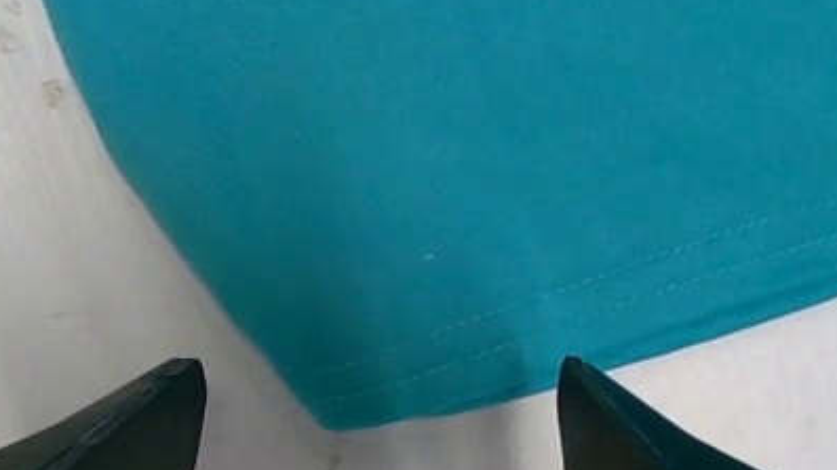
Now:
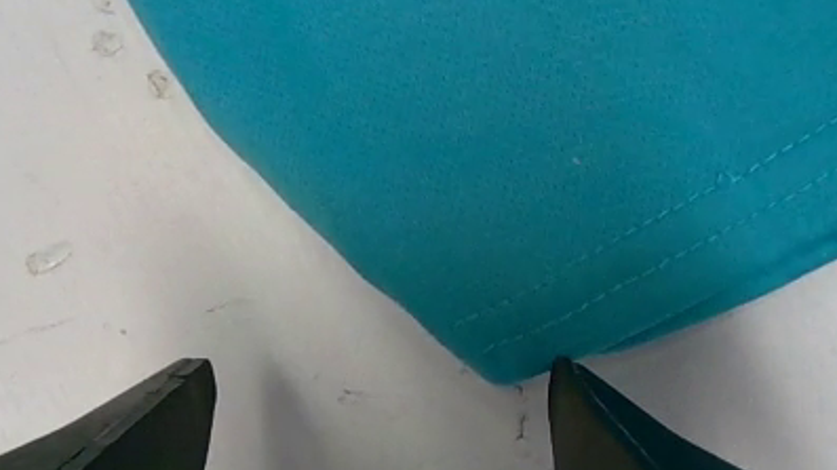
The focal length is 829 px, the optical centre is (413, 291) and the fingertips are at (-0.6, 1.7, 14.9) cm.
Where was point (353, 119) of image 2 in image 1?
[248, 177]
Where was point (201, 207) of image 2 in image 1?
[68, 218]
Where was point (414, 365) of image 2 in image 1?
[247, 401]
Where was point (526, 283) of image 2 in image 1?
[374, 350]
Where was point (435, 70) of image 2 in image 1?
[329, 153]
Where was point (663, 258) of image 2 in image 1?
[482, 349]
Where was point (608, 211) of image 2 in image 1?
[447, 304]
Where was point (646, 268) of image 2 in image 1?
[468, 355]
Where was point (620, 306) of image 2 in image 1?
[443, 382]
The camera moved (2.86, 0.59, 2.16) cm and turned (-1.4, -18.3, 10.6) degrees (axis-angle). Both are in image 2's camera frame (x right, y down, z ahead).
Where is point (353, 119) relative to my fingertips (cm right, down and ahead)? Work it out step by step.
Same point in image 1: (248, 177)
Lens distortion: small
With the camera's turn undone = (248, 177) rotated by (1.4, 18.3, -10.6) degrees = (494, 166)
Shift in x = 494 − 353 = 141 px
Pixels from centre = 494 − 413 = 81 px
Depth = (focal length × move right − pixels from centre × move ahead) / shift = (829 × 2.86 − 81 × 2.16) / 141 = (2370.94 − 174.96) / 141 = 2195.98 / 141 = 15.6 cm
Right of the camera = (x − centre x) × depth / focal length = (353 − 413) × 15.6 / 829 = -1.1 cm
Down from the camera = (y − centre y) × depth / focal length = (119 − 291) × 15.6 / 829 = -3.2 cm
Offset = (right, down, depth) − fingertips = (-1.1, -3.2, 15.6) − (-0.6, 1.7, 14.9) = (-0.5, -4.9, 0.7) cm
Is that point where the fingertips would close? no
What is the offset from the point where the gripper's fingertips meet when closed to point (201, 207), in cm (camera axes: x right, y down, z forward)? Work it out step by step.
Same point in image 1: (68, 218)
Lens distortion: small
With the camera's turn undone = (68, 218) rotated by (1.4, 18.3, -10.6) degrees = (341, 240)
Shift in x = 341 − 201 = 140 px
Pixels from centre = 341 − 413 = -72 px
Depth = (focal length × move right − pixels from centre × move ahead) / shift = (829 × 2.86 − (-72) × 2.16) / 140 = (2370.94 − (-155.52)) / 140 = 2526.46 / 140 = 18.0 cm
Right of the camera = (x − centre x) × depth / focal length = (201 − 413) × 18.0 / 829 = -4.6 cm
Down from the camera = (y − centre y) × depth / focal length = (207 − 291) × 18.0 / 829 = -1.8 cm
Offset = (right, down, depth) − fingertips = (-4.6, -1.8, 18.0) − (-0.6, 1.7, 14.9) = (-4.0, -3.5, 3.1) cm
Is that point where the fingertips would close? no
